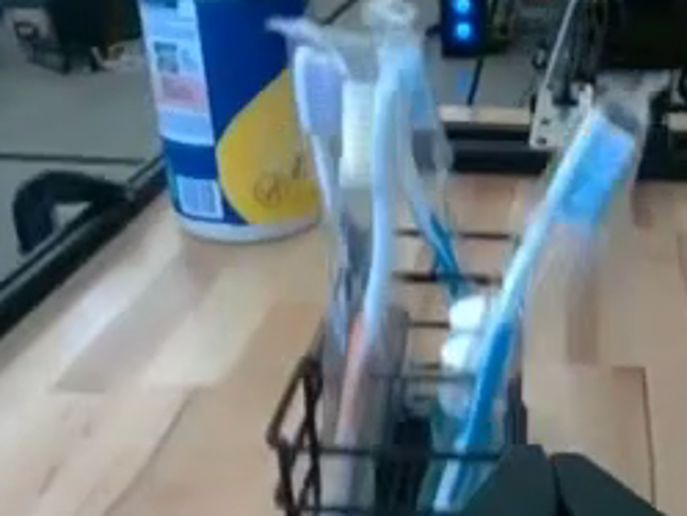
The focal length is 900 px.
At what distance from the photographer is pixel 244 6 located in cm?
52.0

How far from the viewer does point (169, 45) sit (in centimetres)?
53.4

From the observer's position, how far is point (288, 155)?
56.6 centimetres

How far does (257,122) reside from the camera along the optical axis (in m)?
0.551

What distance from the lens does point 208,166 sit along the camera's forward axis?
557 millimetres

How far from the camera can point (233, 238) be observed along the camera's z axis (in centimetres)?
57.5

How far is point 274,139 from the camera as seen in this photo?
0.558 m
